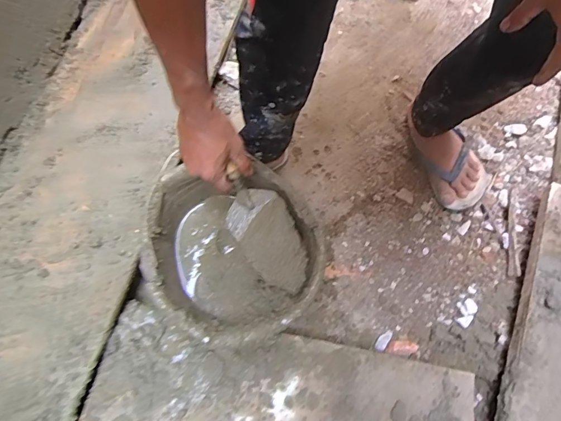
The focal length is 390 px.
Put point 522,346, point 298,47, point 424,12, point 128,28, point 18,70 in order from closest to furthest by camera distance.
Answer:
point 298,47 < point 522,346 < point 18,70 < point 128,28 < point 424,12

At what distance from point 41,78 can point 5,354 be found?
0.55 meters

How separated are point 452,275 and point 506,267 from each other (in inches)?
4.07

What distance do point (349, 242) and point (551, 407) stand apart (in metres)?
0.44

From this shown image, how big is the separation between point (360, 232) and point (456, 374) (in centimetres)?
32.1

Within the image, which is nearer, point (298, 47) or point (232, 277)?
point (298, 47)

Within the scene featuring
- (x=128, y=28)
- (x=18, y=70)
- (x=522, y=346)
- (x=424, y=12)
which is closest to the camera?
(x=522, y=346)

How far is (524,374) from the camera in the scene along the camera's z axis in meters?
0.66

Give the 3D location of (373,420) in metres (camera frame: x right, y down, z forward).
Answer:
(0.160, 0.359, 0.674)

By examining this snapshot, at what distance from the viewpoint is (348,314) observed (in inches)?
31.48

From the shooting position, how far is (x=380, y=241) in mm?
845

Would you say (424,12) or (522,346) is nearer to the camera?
(522,346)

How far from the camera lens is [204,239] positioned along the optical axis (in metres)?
0.73

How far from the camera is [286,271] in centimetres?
58.3

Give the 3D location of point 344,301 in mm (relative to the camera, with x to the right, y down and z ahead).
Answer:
(132, 187, 808)

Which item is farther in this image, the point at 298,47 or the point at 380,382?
the point at 380,382

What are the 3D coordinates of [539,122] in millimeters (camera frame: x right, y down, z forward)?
(585, -198, 888)

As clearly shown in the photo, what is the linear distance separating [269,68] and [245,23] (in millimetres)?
74

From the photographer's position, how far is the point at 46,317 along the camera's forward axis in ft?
2.26

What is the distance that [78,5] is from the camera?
88.6 cm

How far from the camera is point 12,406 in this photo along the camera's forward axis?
0.64m

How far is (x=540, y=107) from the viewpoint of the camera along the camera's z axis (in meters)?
0.90

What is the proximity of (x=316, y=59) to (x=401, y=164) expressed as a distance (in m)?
0.37
